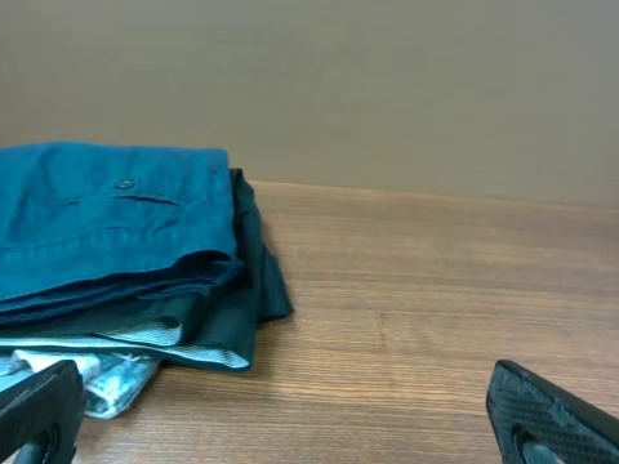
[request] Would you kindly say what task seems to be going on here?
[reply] The task seems to involve folding or stacking clothes.
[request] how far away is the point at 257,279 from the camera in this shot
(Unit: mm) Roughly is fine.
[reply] It's 325 millimeters away.
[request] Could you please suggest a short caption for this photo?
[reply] Folded clothes stacked on a wooden table
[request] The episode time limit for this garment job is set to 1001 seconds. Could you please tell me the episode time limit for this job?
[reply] 1001 seconds
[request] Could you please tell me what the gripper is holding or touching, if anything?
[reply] The gripper doesn't appear to be holding or touching anything.
